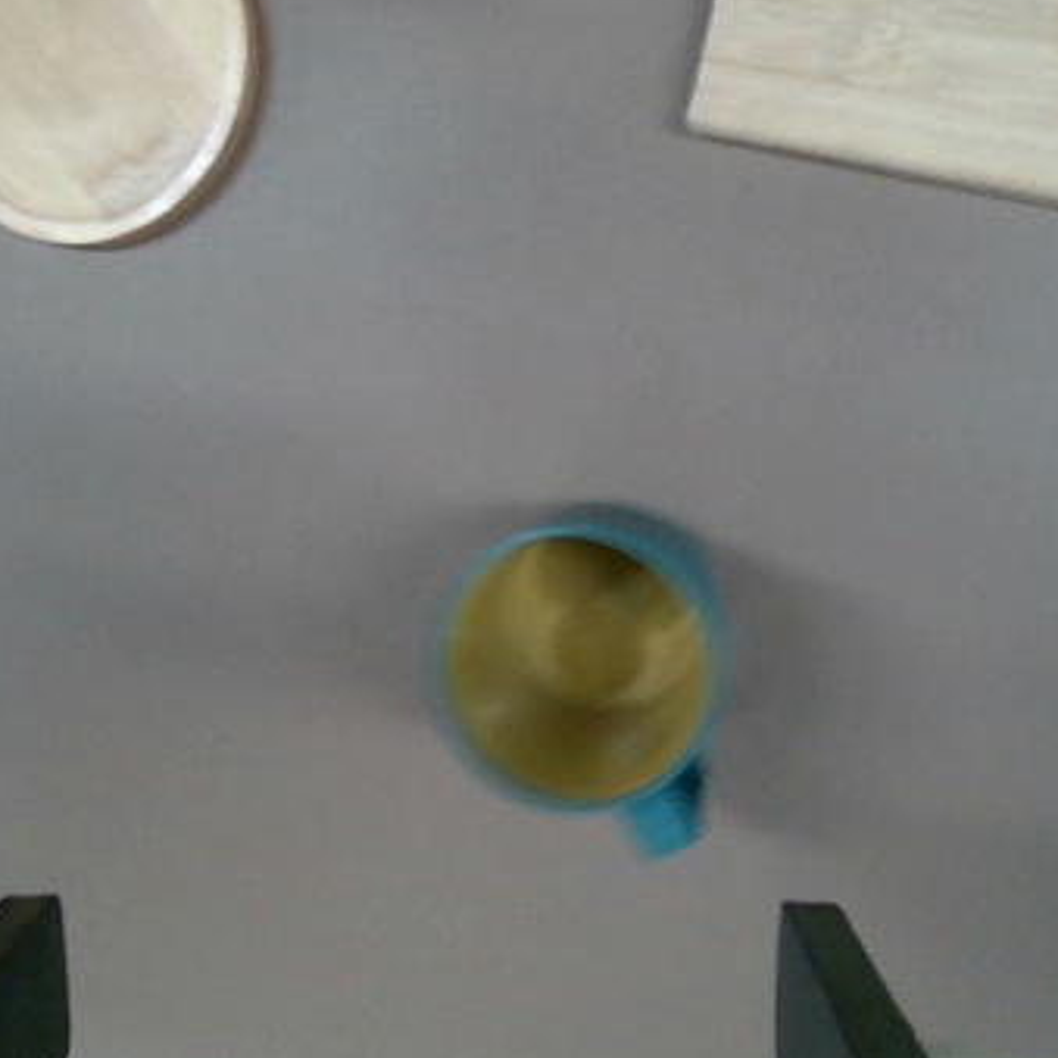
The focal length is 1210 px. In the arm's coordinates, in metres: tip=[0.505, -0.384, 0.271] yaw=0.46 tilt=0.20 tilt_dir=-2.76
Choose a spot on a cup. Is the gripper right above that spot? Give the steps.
Cup: pixel (582, 647)
Where the gripper would land: (620, 631)
Offset right in the image ≈ -0.014 m
Offset up in the image ≈ -0.005 m
Image right, in the arm's axes = (cos(yaw), sin(yaw)) = (cos(0.46), sin(0.46)) = (0.896, 0.444)
Image up, in the arm's axes = (-sin(yaw), cos(yaw)) = (-0.444, 0.896)
Move = offset right × image right + offset up × image up = -0.014 × (0.896, 0.444) + (-0.005) × (-0.444, 0.896) = (-0.010, -0.011) m
New position = tip + move = (0.505, -0.384) + (-0.010, -0.011) = (0.495, -0.395) m
Length of the move = √((-0.010)² + (-0.011)²) = 0.015 m
Lined up (within 0.02 m)? 0.015 < 0.02, so yes
